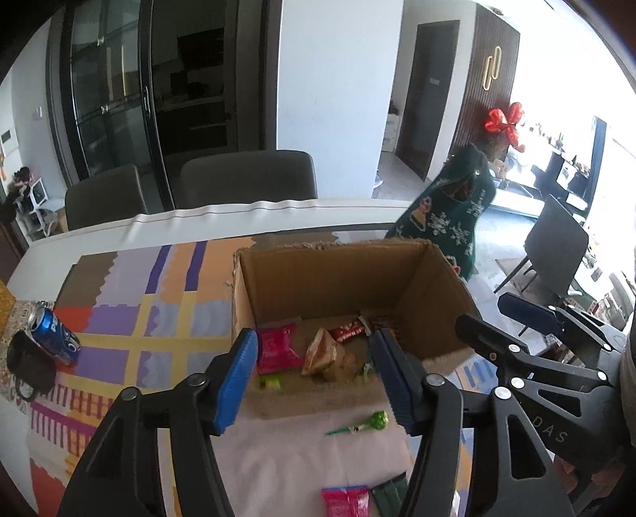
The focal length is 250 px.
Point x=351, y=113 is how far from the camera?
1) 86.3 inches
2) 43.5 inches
2)
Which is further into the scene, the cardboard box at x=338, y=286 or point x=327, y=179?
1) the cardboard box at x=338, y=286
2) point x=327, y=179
2)
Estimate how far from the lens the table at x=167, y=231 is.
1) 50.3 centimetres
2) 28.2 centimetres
1)
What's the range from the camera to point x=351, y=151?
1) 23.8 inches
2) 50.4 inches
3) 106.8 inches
2)
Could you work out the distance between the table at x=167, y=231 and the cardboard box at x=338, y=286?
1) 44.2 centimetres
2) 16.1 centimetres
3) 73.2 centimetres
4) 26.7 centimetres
1)
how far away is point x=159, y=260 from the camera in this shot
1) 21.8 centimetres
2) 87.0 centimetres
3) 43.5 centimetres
3)
